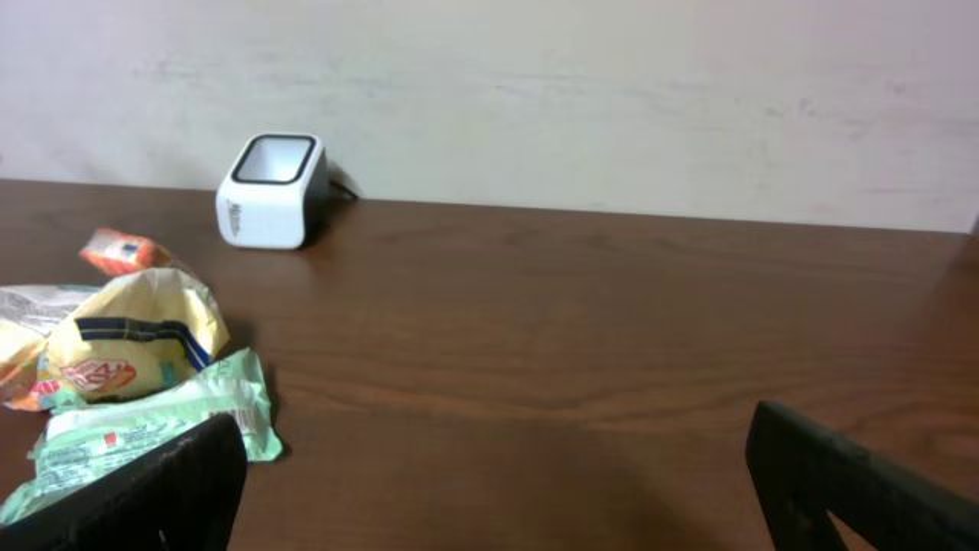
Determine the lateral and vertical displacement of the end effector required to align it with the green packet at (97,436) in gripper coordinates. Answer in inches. Shift 8.0 in to the left and 4.4 in down.
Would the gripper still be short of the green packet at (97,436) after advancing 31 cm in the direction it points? No.
